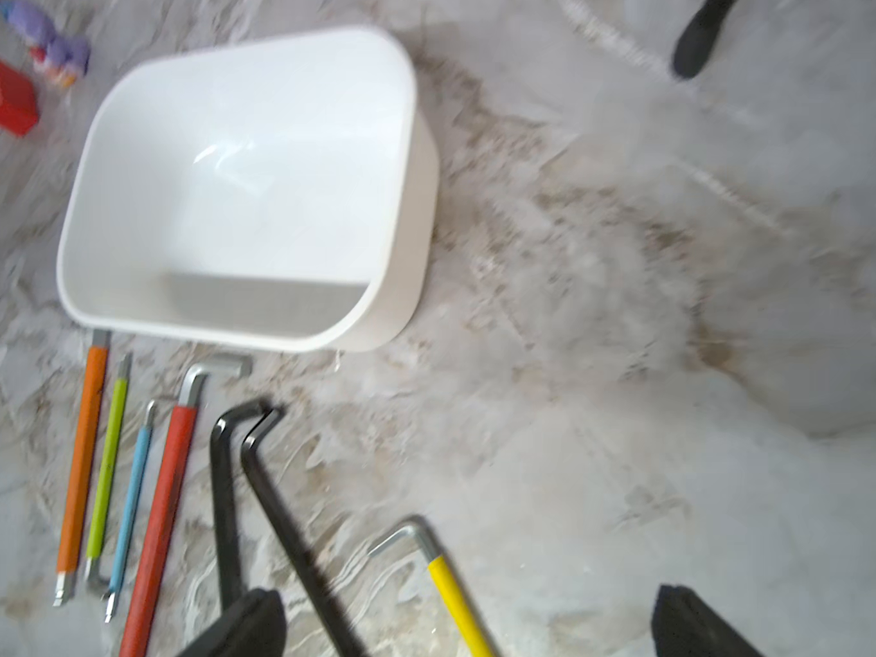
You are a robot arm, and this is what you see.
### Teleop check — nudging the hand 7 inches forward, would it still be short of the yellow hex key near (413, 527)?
No

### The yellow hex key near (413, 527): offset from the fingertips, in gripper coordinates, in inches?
left 1.3, down 3.9, forward 4.6

